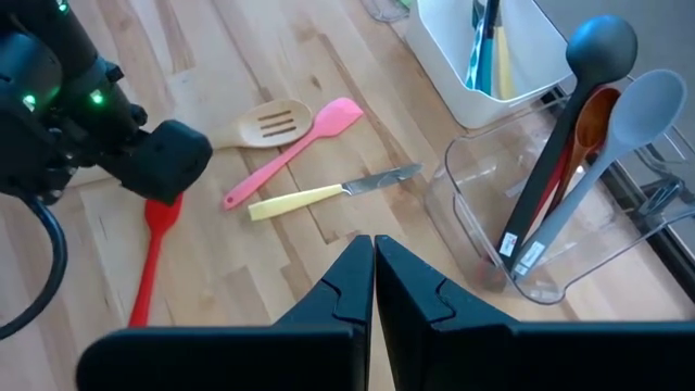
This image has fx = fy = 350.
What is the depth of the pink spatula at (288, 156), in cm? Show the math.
Physical size ≈ 20.7 cm
Endpoints: (226, 209), (354, 102)
Size in the image = √((354 - 226)² + (209 - 102)²) = 167 px
Depth = focal length × physical size / size in the image = 350 × 20.7 / 167 = 43.4 cm
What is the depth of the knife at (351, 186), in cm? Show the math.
Physical size ≈ 21.4 cm
Endpoints: (249, 213), (422, 168)
Size in the image = √((422 - 249)² + (213 - 168)²) = 179 px
Depth = focal length × physical size / size in the image = 350 × 21.4 / 179 = 41.8 cm
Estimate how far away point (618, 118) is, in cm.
36.5
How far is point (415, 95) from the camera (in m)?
0.47
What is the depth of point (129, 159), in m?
0.28
